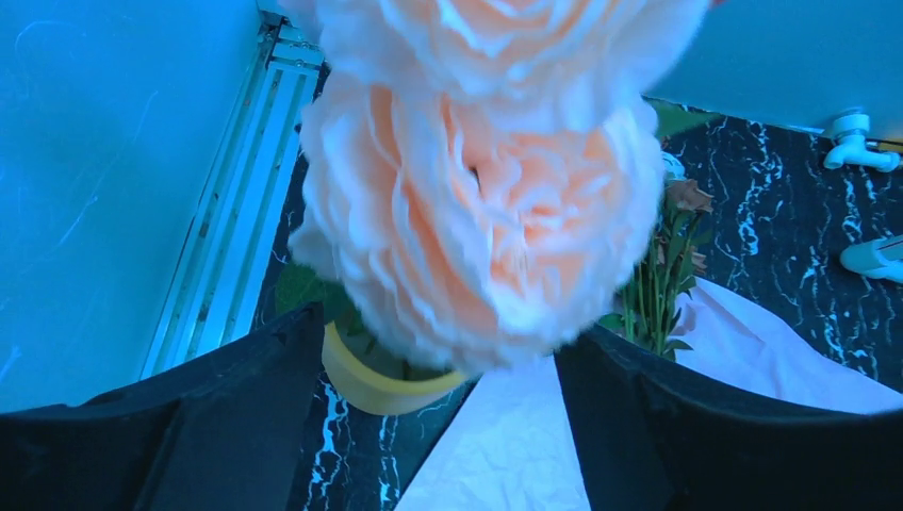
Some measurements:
1. How far do I shift left or right to line up with the yellow vase? Tell me briefly.
Close to 1.8 cm to the left.
2. How much distance separates the camera from the yellow vase? Tell me briefly.
Estimated at 20.4 cm.
